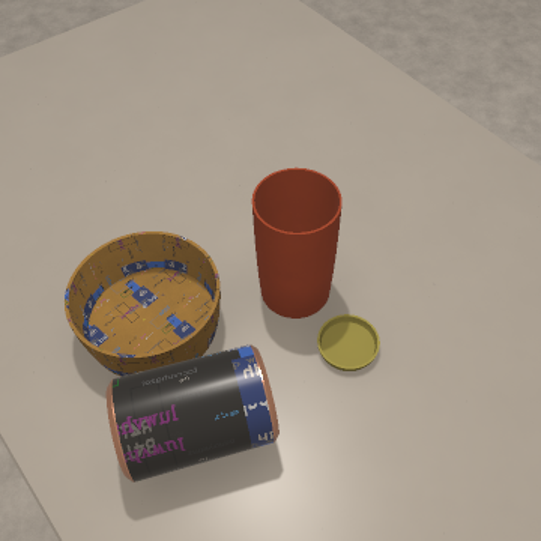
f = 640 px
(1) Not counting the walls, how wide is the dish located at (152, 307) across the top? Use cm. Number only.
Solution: 11.7
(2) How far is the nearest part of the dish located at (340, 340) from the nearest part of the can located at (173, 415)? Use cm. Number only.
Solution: 5.5
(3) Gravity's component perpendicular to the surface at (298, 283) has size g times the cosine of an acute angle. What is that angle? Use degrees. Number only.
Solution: 88
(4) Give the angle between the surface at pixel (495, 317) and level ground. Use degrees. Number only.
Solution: 0
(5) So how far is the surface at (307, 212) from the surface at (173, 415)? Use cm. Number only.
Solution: 20.4
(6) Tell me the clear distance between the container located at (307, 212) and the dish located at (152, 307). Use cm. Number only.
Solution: 3.3
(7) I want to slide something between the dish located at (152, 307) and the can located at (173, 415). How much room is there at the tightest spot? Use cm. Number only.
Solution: 1.0
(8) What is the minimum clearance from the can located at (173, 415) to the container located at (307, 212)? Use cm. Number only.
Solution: 5.8
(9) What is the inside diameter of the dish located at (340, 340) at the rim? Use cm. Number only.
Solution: 4.9
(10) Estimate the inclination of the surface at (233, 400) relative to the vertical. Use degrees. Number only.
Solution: 65
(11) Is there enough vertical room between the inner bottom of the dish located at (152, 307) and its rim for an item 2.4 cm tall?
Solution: yes
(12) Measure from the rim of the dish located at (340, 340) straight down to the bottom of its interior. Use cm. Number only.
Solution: 0.7
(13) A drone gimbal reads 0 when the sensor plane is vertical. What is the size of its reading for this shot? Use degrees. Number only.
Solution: 54
